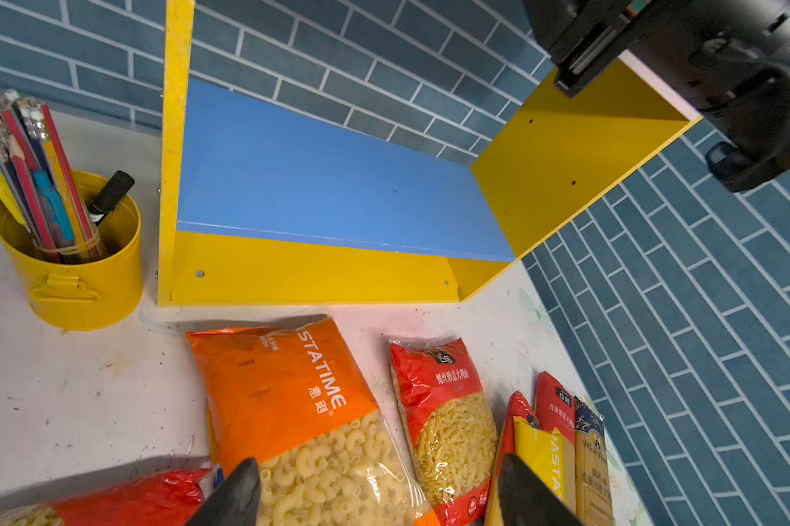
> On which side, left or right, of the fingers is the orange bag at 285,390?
Left, no doubt.
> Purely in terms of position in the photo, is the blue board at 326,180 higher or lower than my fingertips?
In the photo, the blue board at 326,180 appears higher than the fingertips.
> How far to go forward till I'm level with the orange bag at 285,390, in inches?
About 7.5 inches.
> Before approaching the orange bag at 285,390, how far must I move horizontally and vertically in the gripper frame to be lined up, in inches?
Go 3.5 inches left and 6.1 inches down.
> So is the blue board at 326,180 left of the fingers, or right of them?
It's left for the blue board at 326,180.
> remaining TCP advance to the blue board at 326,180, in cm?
35.8 centimeters ahead.
